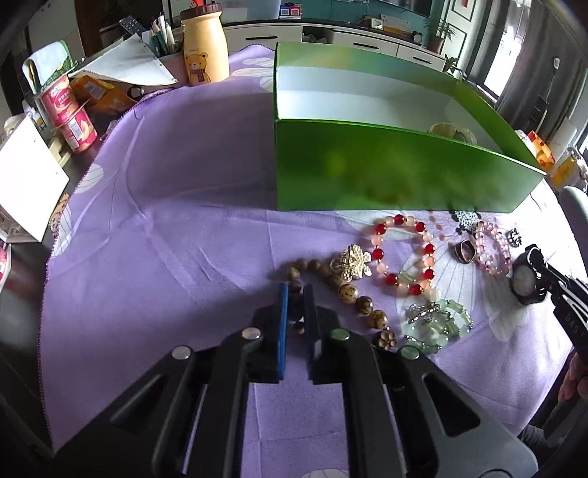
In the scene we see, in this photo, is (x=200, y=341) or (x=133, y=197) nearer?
(x=200, y=341)

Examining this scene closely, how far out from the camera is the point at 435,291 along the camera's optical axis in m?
0.128

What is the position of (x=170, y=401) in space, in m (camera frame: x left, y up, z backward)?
(0.035, -0.047, -0.043)

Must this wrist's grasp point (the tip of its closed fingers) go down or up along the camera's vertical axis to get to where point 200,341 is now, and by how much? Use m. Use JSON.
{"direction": "down", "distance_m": 0.027}

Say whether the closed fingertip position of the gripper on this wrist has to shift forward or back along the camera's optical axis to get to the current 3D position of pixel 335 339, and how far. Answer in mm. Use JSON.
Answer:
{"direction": "back", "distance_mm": 57}

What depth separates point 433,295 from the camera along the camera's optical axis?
0.127 meters

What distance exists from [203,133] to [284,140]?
0.145m

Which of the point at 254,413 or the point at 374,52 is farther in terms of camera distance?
the point at 374,52

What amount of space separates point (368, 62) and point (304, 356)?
0.319 meters

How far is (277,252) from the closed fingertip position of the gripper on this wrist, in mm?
27

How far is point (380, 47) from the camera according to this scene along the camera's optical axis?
1300mm

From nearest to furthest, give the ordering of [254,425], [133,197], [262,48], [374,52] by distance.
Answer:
[254,425] < [133,197] < [374,52] < [262,48]

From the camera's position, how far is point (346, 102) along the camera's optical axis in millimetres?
246

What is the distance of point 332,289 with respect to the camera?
13.1cm

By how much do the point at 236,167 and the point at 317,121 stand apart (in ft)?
0.330

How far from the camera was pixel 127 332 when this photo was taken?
0.349 feet

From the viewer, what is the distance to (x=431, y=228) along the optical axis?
0.157 metres

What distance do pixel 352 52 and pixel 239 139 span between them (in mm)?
184

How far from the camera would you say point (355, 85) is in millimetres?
249

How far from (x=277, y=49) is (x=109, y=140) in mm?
237

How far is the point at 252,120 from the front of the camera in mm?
217

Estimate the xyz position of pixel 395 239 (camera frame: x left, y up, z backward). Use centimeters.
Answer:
(-7.3, -0.5, -15.1)

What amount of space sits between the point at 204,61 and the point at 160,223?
0.878 feet

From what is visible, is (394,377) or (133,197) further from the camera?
(133,197)

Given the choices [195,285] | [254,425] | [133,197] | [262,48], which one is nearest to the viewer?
[254,425]

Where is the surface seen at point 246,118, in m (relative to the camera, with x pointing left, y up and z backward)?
(0.051, 0.124, -0.219)

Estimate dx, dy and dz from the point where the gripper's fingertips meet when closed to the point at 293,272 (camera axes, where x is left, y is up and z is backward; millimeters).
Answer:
(0, 11, -2)
